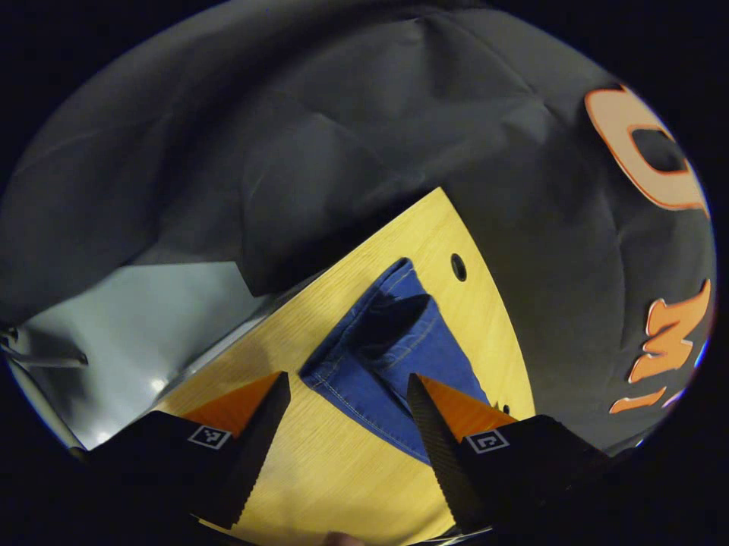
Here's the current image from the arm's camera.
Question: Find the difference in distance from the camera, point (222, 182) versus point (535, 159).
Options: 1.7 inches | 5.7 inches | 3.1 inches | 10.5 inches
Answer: 5.7 inches

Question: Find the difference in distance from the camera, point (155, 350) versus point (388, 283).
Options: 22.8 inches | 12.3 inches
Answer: 12.3 inches

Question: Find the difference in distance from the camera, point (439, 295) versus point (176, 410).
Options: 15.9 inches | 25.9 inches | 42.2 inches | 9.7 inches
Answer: 9.7 inches

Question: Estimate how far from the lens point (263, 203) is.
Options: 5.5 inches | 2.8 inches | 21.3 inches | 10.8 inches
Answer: 21.3 inches

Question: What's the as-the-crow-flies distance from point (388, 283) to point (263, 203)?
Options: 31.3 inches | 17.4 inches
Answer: 17.4 inches

